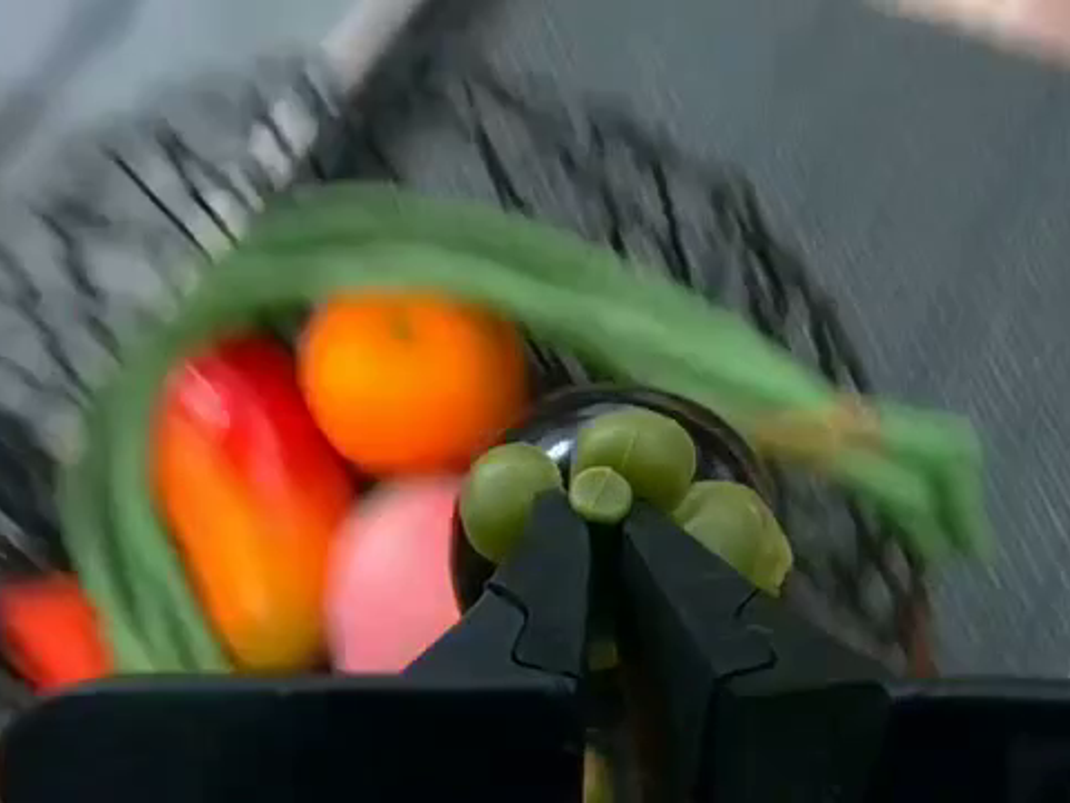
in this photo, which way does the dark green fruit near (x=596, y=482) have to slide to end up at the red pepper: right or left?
Left.

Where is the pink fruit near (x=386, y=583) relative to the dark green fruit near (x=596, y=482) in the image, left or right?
Left.

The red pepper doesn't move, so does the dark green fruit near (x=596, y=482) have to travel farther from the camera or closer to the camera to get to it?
Farther.

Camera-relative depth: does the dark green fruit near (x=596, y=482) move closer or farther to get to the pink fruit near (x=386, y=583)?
Farther.

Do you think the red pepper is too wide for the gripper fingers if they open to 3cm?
Yes.

